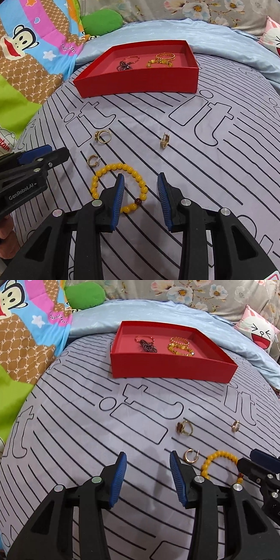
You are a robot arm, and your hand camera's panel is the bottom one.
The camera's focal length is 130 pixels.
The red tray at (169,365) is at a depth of 20 cm.
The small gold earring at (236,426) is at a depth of 16 cm.
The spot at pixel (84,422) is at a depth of 16 cm.
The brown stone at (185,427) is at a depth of 17 cm.
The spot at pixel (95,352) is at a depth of 28 cm.
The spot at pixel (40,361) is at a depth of 24 cm.
